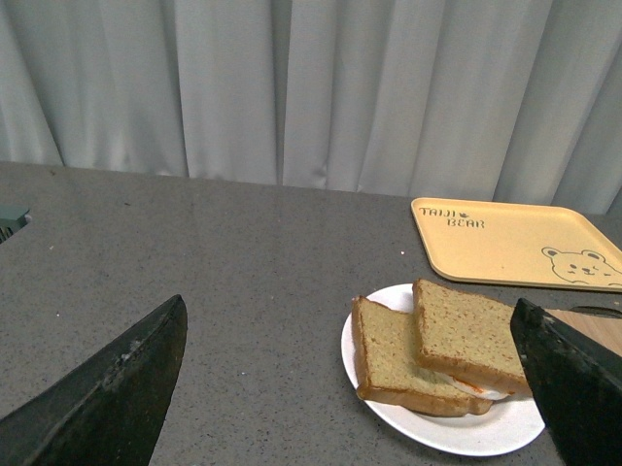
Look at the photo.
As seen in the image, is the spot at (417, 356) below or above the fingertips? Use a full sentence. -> The spot at (417, 356) appears below the fingertips in the image.
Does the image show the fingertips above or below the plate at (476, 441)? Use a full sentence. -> The fingertips appear above the plate at (476, 441) in the image.
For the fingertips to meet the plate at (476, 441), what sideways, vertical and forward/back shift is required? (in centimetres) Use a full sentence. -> I can touch the plate at (476, 441) with my fingertips by moving 12.8 cm right, 23.9 cm down and 11.4 cm forward.
